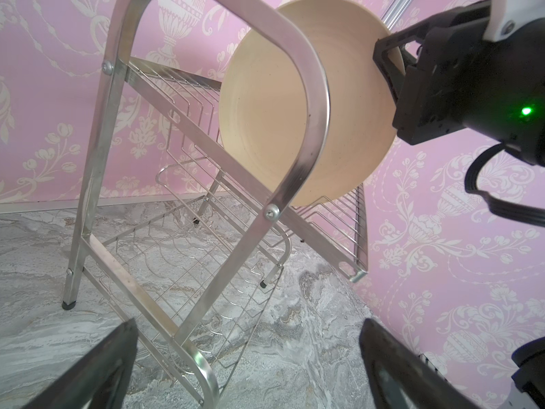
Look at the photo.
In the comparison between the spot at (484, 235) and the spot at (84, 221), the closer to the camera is the spot at (84, 221).
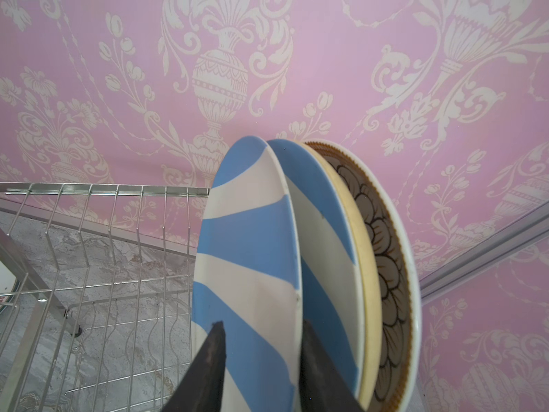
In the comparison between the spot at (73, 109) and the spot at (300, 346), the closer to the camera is the spot at (300, 346).
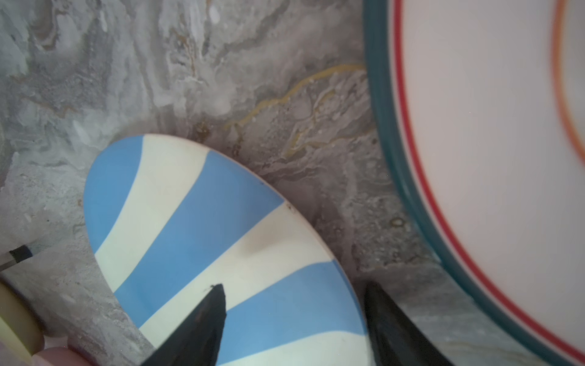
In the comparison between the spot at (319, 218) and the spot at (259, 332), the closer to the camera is the spot at (319, 218).
